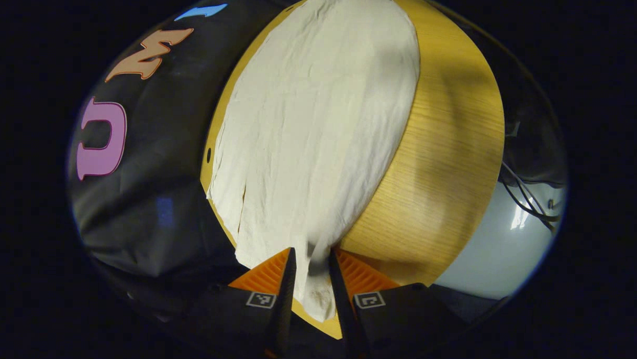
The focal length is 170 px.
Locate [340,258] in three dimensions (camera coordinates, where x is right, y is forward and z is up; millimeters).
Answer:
(17, 114, -68)

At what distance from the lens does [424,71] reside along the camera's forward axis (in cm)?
8.3

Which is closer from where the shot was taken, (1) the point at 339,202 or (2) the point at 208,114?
(1) the point at 339,202

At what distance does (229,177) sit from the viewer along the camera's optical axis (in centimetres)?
30.5

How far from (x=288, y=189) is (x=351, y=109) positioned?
10.8cm

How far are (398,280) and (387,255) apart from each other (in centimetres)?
2.6

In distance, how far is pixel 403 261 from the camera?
95mm

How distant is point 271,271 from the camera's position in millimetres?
93

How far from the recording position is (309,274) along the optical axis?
0.134 m

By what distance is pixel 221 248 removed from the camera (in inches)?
23.52

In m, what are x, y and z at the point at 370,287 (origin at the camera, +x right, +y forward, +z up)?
(0.029, 0.072, -0.068)

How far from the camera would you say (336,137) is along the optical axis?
0.135 m

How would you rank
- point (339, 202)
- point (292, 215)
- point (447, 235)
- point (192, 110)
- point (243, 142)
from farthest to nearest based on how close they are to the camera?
1. point (192, 110)
2. point (243, 142)
3. point (292, 215)
4. point (339, 202)
5. point (447, 235)

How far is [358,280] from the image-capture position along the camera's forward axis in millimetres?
81

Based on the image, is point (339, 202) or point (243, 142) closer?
point (339, 202)

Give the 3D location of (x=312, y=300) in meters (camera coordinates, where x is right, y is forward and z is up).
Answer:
(-0.005, 0.131, -0.141)

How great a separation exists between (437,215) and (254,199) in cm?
21.1

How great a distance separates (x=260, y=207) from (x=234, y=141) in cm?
19.0

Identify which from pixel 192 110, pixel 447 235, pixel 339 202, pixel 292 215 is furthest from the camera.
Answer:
pixel 192 110

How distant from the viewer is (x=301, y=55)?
17.6cm

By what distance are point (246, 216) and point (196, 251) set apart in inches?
21.65

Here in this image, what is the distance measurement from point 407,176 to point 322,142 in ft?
0.264

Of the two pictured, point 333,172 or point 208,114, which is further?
point 208,114
